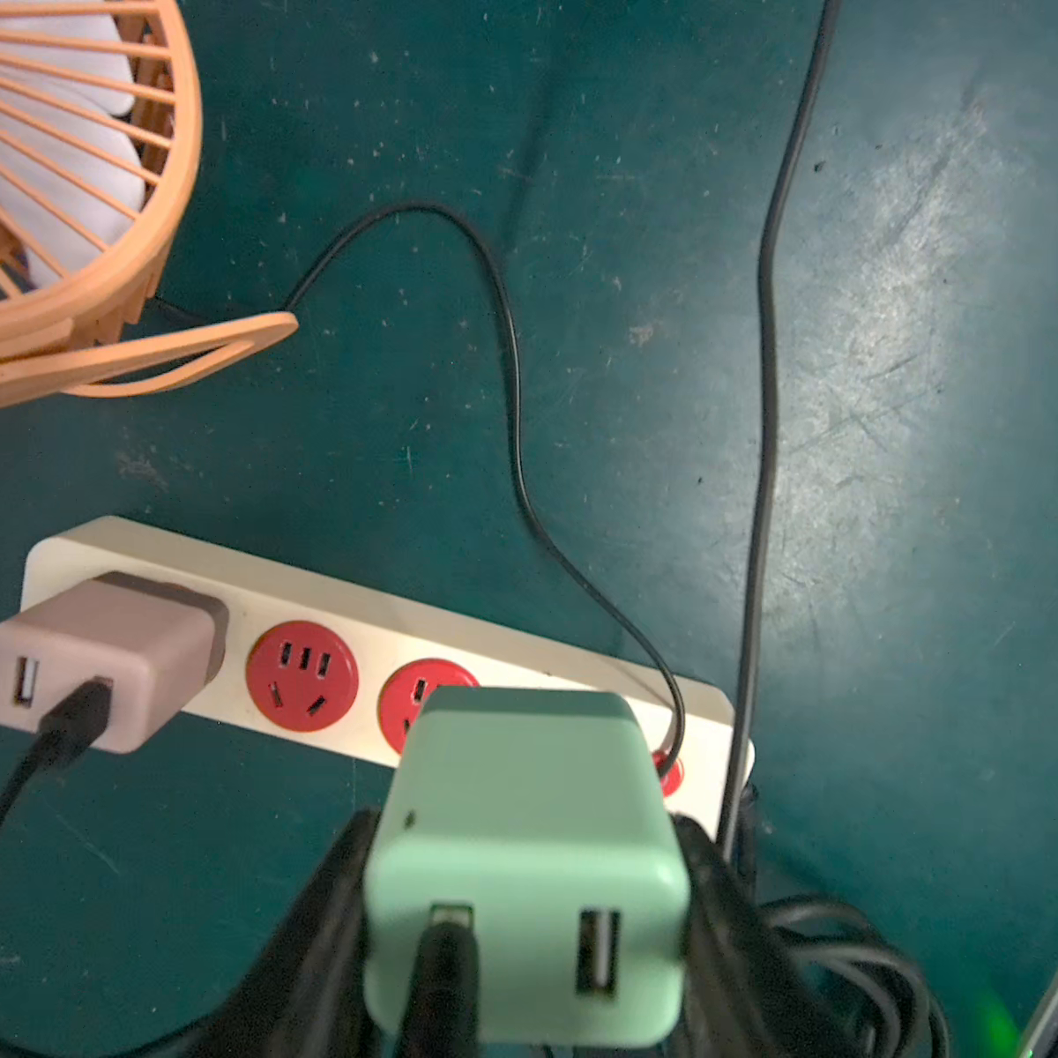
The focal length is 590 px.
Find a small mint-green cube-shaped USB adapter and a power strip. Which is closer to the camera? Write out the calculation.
Small mint-green cube-shaped USB adapter: pixel (527, 831), depth ≈ 7.6 cm
Power strip: pixel (380, 629), depth ≈ 19.1 cm
Depths: 7.6 < 19.1
Answer: small mint-green cube-shaped USB adapter
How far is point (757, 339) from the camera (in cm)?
20.3
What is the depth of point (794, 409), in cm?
20.8
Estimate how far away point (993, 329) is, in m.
0.204
